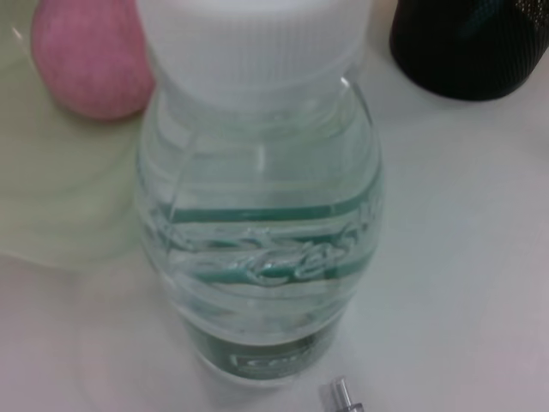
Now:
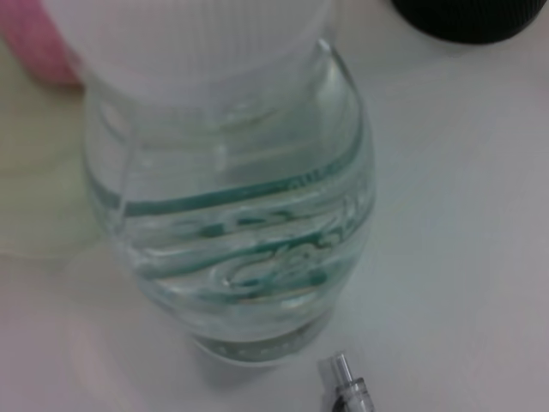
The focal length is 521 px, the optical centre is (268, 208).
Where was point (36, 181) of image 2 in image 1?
[58, 203]
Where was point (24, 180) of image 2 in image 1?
[47, 202]
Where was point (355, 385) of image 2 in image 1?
[354, 410]
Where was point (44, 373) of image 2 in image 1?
[53, 386]
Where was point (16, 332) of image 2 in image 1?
[29, 345]
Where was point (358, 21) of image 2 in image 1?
[365, 75]
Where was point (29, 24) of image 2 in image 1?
[67, 59]
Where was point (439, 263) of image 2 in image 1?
[436, 297]
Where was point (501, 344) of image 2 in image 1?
[494, 378]
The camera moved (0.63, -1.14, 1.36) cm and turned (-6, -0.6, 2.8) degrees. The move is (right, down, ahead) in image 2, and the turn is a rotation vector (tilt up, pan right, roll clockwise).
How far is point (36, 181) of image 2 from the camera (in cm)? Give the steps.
In image 1: (58, 203)
Lens distortion: small
Without the rotation = (58, 203) rotated by (6, 0.6, -2.8) degrees = (62, 159)
Disparity in x = 62 - 36 = 26 px
Pixels from centre = 62 - 268 = -206 px
Depth = (focal length * move right - pixels from centre * move ahead) / disparity = (521 * 0.63 - (-206) * 1.36) / 26 = (328.23 - (-280.16)) / 26 = 608.39 / 26 = 23.4 cm
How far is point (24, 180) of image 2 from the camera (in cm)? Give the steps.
In image 1: (47, 202)
Lens distortion: small
Without the rotation = (47, 202) rotated by (6, 0.6, -2.8) degrees = (51, 158)
Disparity in x = 51 - 24 = 27 px
Pixels from centre = 51 - 268 = -217 px
Depth = (focal length * move right - pixels from centre * move ahead) / disparity = (521 * 0.63 - (-217) * 1.36) / 27 = (328.23 - (-295.12)) / 27 = 623.35 / 27 = 23.1 cm
